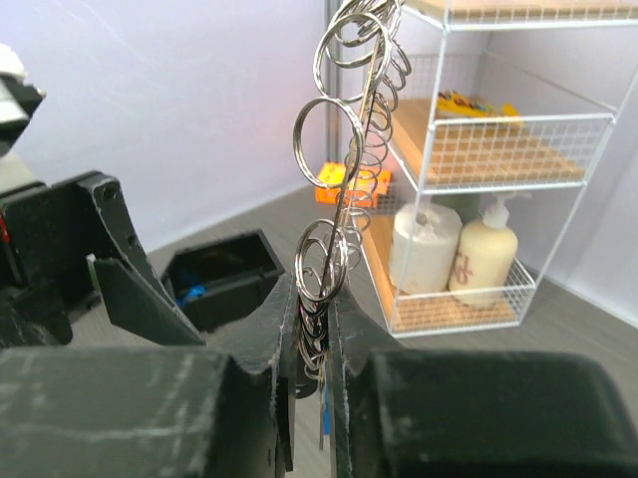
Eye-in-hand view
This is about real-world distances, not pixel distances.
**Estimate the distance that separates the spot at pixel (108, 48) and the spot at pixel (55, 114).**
0.131 m

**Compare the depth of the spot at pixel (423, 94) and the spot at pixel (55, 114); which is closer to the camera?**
I'd say the spot at pixel (55, 114).

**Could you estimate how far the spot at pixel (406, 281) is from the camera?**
0.599 m from the camera.

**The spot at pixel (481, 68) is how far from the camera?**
It's 0.661 m away.

